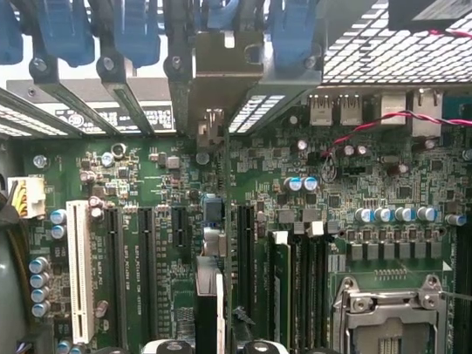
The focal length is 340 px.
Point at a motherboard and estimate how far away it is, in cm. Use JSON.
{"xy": [329, 240], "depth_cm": 21.2}
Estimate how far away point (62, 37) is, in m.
0.089
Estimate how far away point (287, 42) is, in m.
0.093
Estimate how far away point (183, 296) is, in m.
0.219
